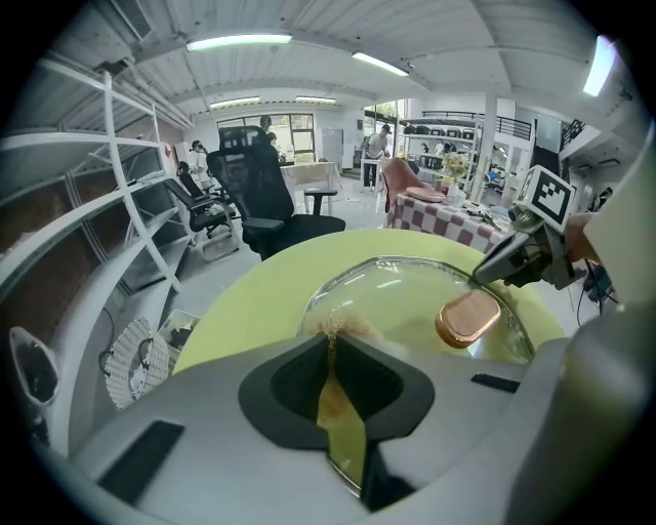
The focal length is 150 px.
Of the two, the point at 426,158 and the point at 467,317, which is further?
the point at 426,158

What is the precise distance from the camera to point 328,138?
4.528 m

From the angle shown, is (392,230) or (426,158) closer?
(392,230)

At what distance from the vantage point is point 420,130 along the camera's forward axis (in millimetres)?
2785

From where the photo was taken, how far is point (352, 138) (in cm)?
458.2

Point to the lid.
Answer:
(410, 292)

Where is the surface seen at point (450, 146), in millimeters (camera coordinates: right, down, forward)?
(2832, -2614, 2558)

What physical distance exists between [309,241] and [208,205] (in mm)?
1813

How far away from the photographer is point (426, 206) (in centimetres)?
71.2

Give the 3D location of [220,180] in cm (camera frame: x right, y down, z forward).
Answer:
(-59.7, -42.9, 70.4)

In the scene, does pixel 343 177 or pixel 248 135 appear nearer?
pixel 248 135

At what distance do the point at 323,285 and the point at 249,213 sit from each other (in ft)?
2.837

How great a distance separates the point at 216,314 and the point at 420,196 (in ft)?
3.303

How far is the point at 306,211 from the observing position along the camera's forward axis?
8.593 feet

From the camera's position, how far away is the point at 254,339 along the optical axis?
5.95 inches

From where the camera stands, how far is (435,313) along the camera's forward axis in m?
0.170

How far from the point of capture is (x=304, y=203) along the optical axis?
2.520 metres

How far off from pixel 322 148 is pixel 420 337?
6.026 m

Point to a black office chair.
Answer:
(261, 196)
